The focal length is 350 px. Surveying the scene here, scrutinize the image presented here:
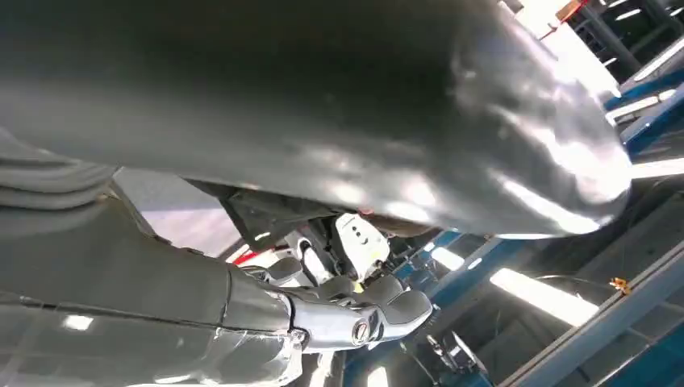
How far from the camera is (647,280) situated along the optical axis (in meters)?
1.984

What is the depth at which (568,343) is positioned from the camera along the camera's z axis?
2010 millimetres

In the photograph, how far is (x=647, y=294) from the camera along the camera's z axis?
1.972m

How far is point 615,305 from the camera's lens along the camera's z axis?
78.37 inches
